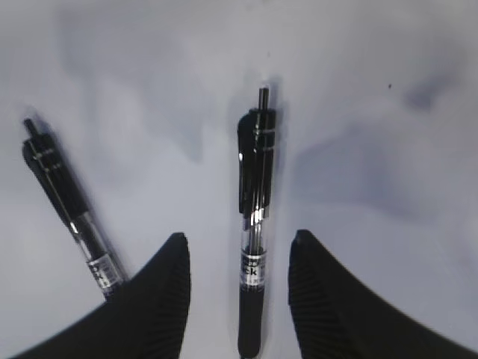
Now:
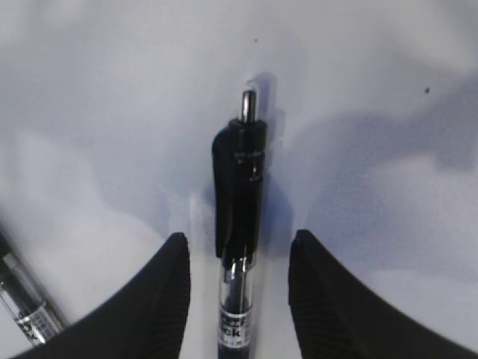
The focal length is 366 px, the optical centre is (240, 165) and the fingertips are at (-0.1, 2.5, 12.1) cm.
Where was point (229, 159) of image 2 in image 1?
[249, 136]
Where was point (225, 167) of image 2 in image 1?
[246, 143]
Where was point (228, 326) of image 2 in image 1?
[248, 266]
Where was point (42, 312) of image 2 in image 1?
[108, 258]
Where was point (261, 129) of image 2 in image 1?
[272, 114]
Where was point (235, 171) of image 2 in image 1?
[253, 144]
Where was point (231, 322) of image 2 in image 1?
[249, 263]
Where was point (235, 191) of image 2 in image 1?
[253, 158]
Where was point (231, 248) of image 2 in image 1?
[250, 202]
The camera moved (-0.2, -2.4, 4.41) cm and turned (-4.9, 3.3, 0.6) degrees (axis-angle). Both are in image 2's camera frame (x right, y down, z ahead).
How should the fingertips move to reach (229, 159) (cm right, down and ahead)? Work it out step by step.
In image 1: (249, 136)
Lens distortion: small
Corrected for the turn = (249, 136) rotated by (4.9, -3.3, -0.6) degrees = (227, 104)
Disparity in y = 104 - 159 = -55 px
Pixels from centre = 104 - 165 = -61 px
Depth = (focal length * move down - pixels from centre * move ahead) / disparity = (366 * (-2.4) - (-61) * 4.41) / (-55) = (-878.4 - (-269.01)) / (-55) = -609.39 / (-55) = 11.1 cm
Right of the camera = (x - centre x) * depth / focal length = (229 - 240) * 11.1 / 366 = -0.3 cm
Down from the camera = (y - centre y) * depth / focal length = (159 - 165) * 11.1 / 366 = -0.2 cm
From the fingertips = (right, down, depth) - fingertips = (-0.3, -0.2, 11.1) - (-0.1, 2.5, 12.1) = (-0.2, -2.7, -1.0) cm
Would the fingertips close on that exact spot? no
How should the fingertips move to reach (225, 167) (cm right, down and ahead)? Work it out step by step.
In image 1: (246, 143)
Lens distortion: small
Corrected for the turn = (246, 143) rotated by (4.9, -3.3, -0.6) degrees = (224, 111)
Disparity in y = 111 - 167 = -56 px
Pixels from centre = 111 - 165 = -54 px
Depth = (focal length * move down - pixels from centre * move ahead) / disparity = (366 * (-2.4) - (-54) * 4.41) / (-56) = (-878.4 - (-238.14)) / (-56) = -640.26 / (-56) = 11.4 cm
Right of the camera = (x - centre x) * depth / focal length = (225 - 240) * 11.4 / 366 = -0.5 cm
Down from the camera = (y - centre y) * depth / focal length = (167 - 165) * 11.4 / 366 = 0.1 cm
From the fingertips = (right, down, depth) - fingertips = (-0.5, 0.1, 11.4) - (-0.1, 2.5, 12.1) = (-0.4, -2.4, -0.7) cm
Would the fingertips close on that exact spot? no
